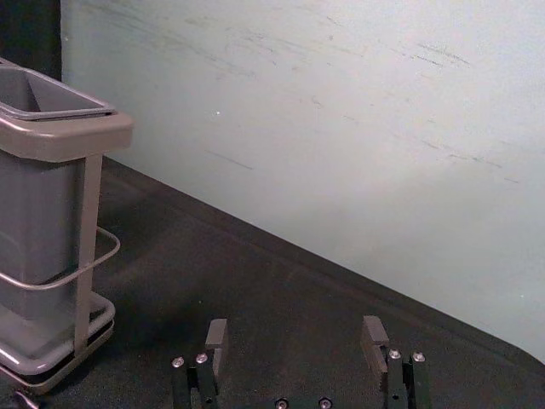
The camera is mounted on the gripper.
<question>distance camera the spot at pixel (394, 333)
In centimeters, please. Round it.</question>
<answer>34 cm</answer>
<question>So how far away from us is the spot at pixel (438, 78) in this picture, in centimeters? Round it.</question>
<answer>56 cm</answer>
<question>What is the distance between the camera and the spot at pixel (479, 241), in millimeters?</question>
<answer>632 mm</answer>
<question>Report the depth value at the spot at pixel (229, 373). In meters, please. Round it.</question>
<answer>0.25 m</answer>
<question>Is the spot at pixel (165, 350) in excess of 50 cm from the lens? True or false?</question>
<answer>False</answer>
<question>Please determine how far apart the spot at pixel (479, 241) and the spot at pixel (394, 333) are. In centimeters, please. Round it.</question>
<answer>40 cm</answer>
